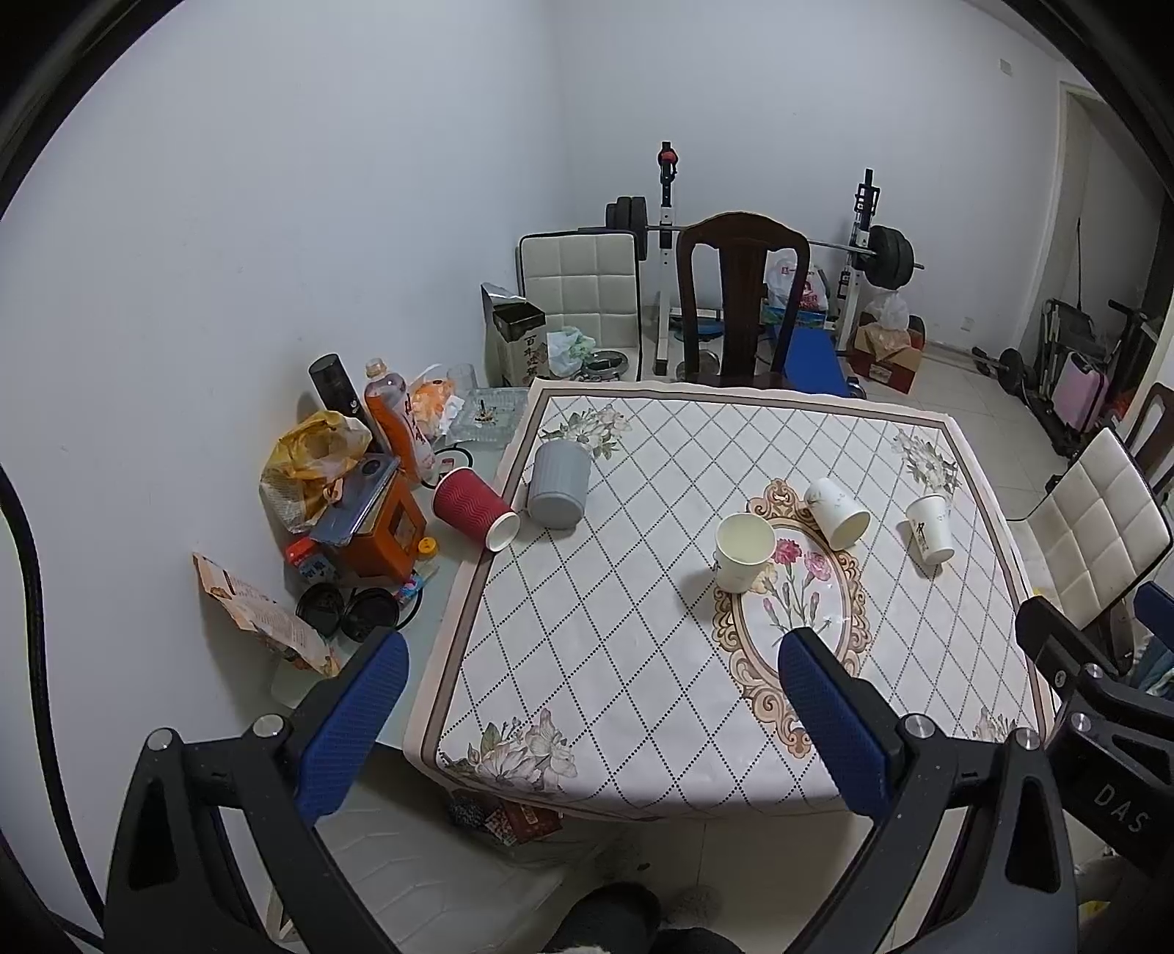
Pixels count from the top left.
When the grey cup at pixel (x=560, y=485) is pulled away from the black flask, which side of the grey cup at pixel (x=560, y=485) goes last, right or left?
left

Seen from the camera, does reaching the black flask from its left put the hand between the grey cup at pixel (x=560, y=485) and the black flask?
no

